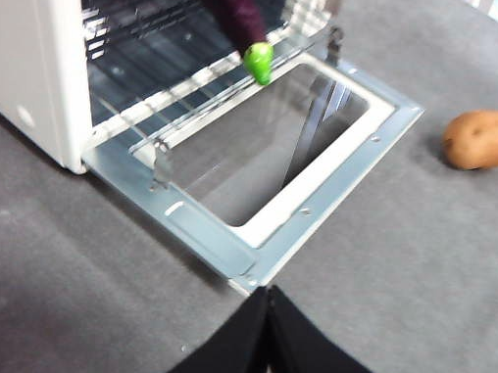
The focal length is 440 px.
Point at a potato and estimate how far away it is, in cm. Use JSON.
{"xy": [482, 137], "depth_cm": 45.1}
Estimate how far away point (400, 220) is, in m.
0.421
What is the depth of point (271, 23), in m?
0.487
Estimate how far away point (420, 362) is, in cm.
34.0
